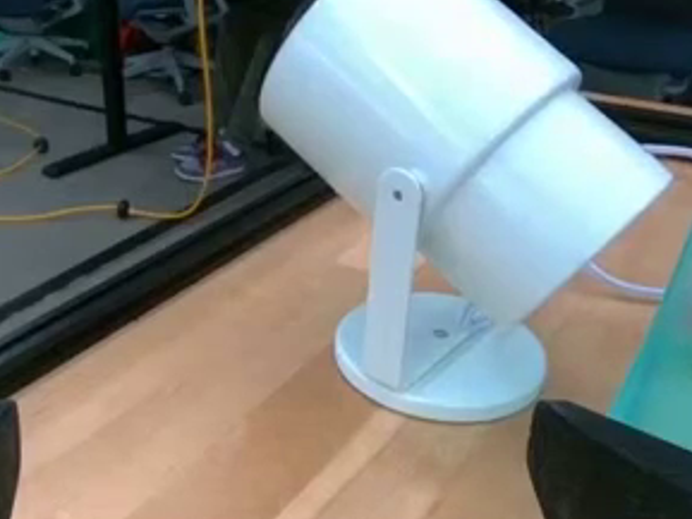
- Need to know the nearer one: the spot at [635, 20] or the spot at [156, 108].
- The spot at [635, 20].
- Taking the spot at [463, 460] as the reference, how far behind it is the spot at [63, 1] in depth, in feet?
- ~8.9 feet.
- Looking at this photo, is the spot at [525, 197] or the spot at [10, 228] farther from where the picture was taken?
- The spot at [10, 228].
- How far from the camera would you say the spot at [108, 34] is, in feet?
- ~7.7 feet.
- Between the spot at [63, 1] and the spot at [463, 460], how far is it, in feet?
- ~10.4 feet.
